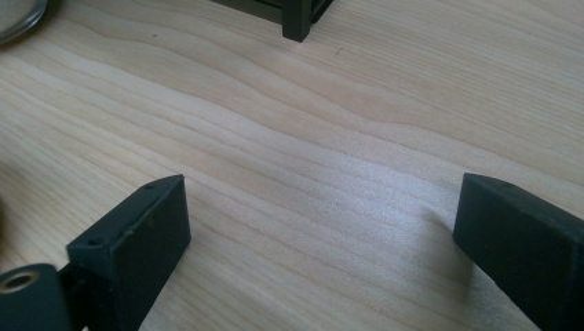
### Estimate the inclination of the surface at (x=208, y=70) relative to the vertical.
90°

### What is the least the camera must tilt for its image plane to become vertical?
61°

